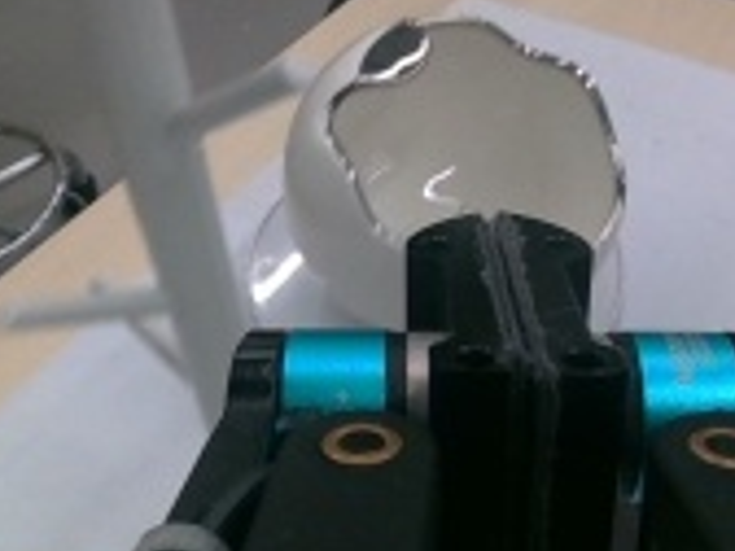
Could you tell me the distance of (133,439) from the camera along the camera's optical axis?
380mm

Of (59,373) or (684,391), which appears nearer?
(684,391)

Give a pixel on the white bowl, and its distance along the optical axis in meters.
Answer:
(474, 168), 0.412 meters

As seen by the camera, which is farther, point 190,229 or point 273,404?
point 190,229

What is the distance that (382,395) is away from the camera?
0.090 m

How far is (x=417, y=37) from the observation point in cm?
35.8

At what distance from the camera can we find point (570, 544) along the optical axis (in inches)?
3.40

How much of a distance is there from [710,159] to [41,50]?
4.976 ft

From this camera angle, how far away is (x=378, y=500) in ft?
0.224

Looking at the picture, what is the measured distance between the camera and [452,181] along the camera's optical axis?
0.414 m

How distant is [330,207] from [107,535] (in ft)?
0.479

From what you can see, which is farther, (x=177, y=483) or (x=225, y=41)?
(x=225, y=41)

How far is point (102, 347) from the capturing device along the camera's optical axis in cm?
41.4

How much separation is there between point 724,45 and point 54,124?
1242 millimetres

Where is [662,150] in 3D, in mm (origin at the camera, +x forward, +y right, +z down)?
(489, 154, -65)

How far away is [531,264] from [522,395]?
0.025m

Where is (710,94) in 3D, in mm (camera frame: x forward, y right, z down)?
(521, 191, -101)

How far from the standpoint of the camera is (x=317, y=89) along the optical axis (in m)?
0.353
